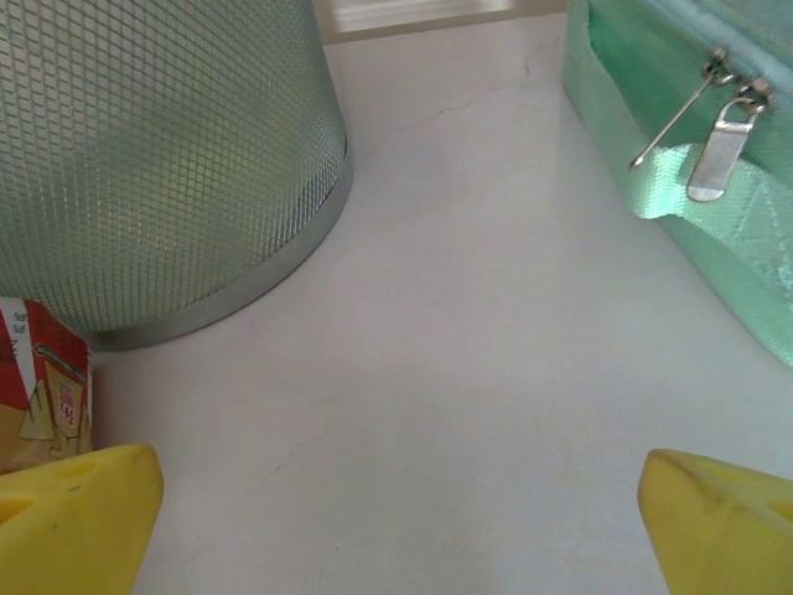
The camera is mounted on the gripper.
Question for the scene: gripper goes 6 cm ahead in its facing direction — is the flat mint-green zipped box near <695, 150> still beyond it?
yep
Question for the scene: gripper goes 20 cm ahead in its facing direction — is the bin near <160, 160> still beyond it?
nope
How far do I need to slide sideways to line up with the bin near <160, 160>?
left: 8.4 cm
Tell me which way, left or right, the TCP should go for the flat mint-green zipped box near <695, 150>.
right
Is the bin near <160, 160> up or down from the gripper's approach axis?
up
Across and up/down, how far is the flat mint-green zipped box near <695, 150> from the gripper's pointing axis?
right: 9.4 cm, then up: 4.5 cm
